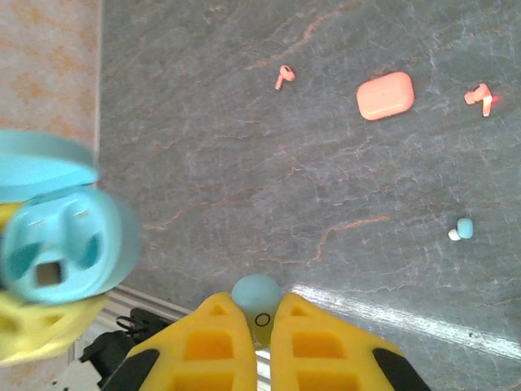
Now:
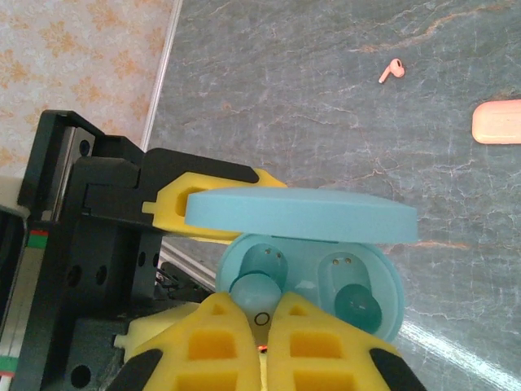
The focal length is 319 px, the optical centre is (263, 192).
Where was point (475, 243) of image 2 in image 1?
[392, 212]
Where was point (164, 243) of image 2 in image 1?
[128, 289]
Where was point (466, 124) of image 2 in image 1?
[355, 107]
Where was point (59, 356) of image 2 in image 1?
moved
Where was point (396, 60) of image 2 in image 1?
[283, 67]
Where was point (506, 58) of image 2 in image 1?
[370, 43]
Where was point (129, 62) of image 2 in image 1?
[65, 126]
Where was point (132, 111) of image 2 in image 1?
hidden
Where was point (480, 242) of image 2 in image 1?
[396, 209]
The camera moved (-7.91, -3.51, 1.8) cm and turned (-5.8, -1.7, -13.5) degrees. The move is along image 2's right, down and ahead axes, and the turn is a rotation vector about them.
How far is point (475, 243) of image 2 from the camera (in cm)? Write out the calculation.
Match in image 1: (392, 212)
Lens distortion: small
With the camera's turn undone = (392, 212) rotated by (5.8, 1.7, 13.5) degrees = (398, 211)
Shift in x = 398 - 475 = -77 px
Pixels from centre = 398 - 263 = 135 px
Depth = (focal length * move right - pixels from centre * move ahead) / shift = (319 * (-7.91) - 135 * 1.8) / (-77) = (-2523.29 - 243) / (-77) = -2766.29 / (-77) = 35.9 cm
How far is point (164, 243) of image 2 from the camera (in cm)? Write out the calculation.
Match in image 1: (128, 289)
Lens distortion: small
With the camera's turn undone = (128, 289) rotated by (5.8, 1.7, 13.5) degrees = (127, 222)
Shift in x = 127 - 164 = -37 px
Pixels from centre = 127 - 263 = -136 px
Depth = (focal length * move right - pixels from centre * move ahead) / shift = (319 * (-7.91) - (-136) * 1.8) / (-37) = (-2523.29 - (-244.8)) / (-37) = -2278.49 / (-37) = 61.6 cm
